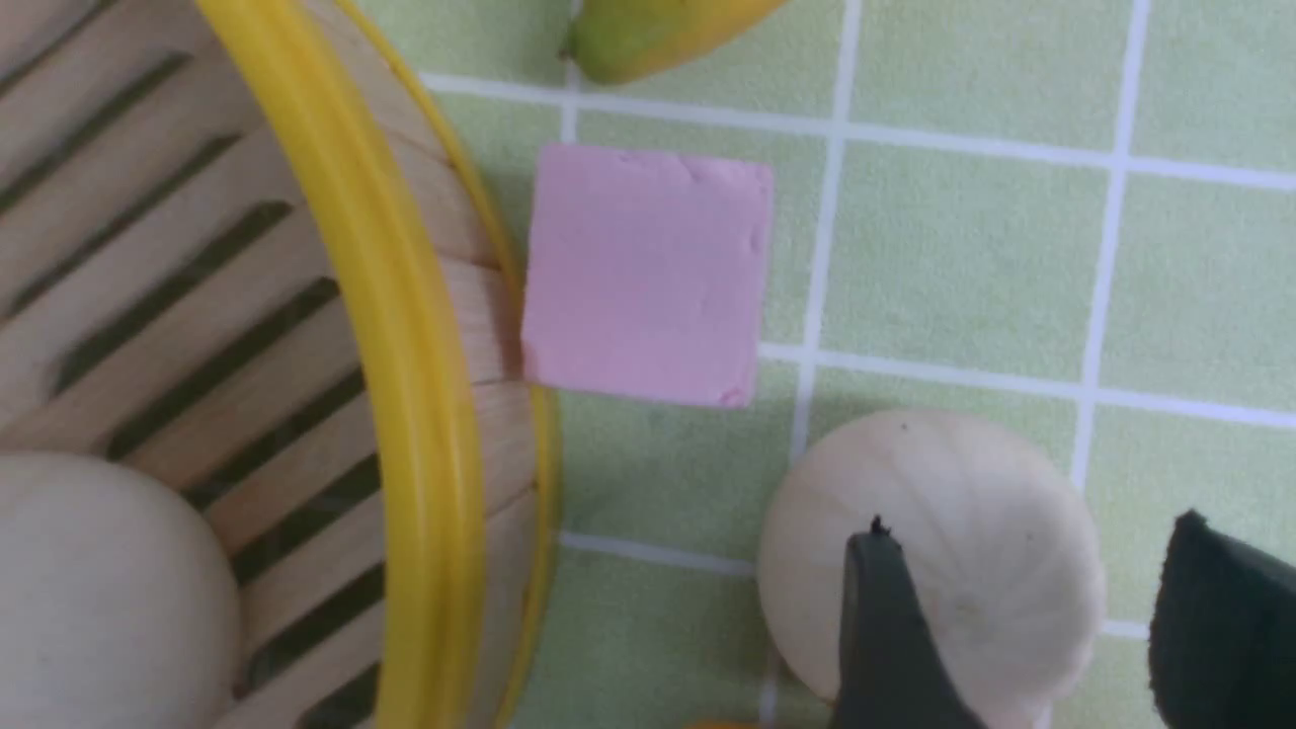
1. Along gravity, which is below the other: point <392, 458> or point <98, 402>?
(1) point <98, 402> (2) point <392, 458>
(1)
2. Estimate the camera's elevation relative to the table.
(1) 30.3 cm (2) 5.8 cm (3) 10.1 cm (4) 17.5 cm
(4)
